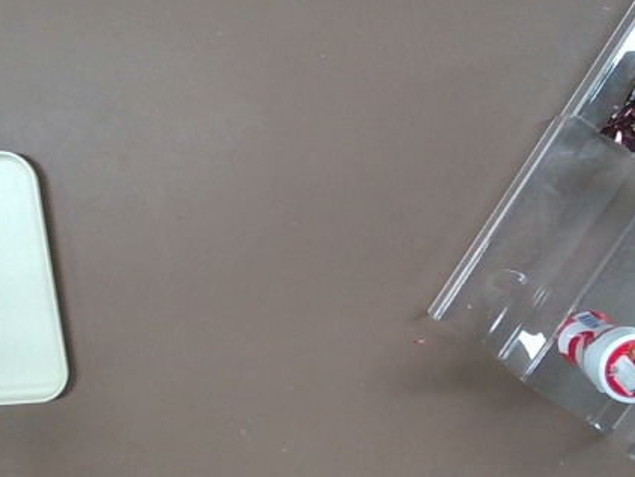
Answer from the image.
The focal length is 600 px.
- I want to know how far pixel (285, 175) is from pixel (224, 294). I need it in millimetres. Leave out the unit.
= 134
- From where this photo was taken, how far away is pixel (285, 175)? I need it in millimetres. Leave out the unit.
= 589
- Tell me how far into the scene pixel (196, 32) sits, measured from the camera. I need it in millimetres. Leave out the unit.
= 580
